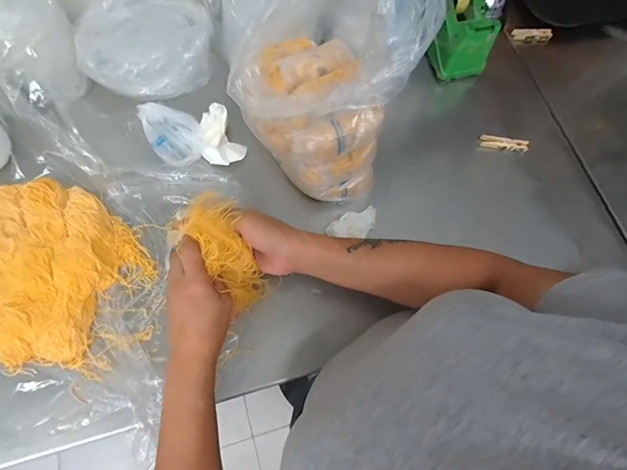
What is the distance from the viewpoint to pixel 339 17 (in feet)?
1.829

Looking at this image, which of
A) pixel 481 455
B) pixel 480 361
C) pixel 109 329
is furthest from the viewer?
pixel 109 329

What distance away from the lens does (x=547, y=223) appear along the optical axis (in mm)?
560

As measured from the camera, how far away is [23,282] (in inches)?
17.53

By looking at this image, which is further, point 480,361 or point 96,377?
point 96,377

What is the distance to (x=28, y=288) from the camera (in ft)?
1.458

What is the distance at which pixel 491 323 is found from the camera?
244 mm

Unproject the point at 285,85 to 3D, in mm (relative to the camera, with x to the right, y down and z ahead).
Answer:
(-33, -180, 430)

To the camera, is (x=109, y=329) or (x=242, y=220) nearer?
(x=242, y=220)

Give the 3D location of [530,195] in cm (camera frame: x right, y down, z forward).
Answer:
(34.3, -6.2, 56.8)

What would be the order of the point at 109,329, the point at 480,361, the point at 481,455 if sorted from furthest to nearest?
the point at 109,329 > the point at 480,361 > the point at 481,455

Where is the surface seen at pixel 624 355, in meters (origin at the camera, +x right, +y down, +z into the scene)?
(0.169, 0.065, 0.195)

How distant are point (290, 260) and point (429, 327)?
18.4 centimetres

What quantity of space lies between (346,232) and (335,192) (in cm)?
5.8

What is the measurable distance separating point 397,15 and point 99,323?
0.492m

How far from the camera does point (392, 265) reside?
37.9 cm

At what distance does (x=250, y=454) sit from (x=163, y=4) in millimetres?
1263

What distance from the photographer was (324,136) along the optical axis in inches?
16.01

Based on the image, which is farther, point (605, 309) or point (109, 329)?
point (109, 329)

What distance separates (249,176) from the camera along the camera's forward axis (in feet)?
1.794

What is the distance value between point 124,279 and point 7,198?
191 millimetres

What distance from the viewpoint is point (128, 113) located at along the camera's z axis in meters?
0.549

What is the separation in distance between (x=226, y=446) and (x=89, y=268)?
0.989m
